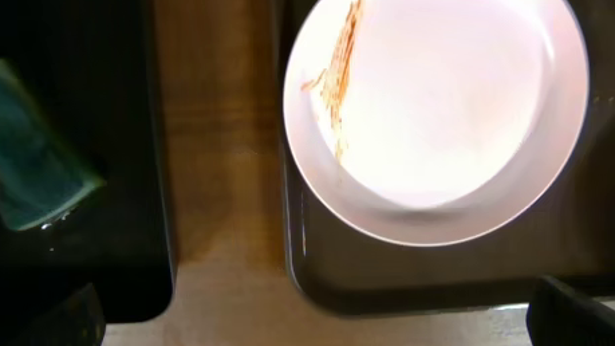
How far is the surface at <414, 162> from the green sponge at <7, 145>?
0.250 m
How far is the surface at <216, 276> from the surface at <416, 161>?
0.161 m
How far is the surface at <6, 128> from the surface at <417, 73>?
0.249 m
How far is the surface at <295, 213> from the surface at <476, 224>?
0.123 m
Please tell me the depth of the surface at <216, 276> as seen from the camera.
0.314 m
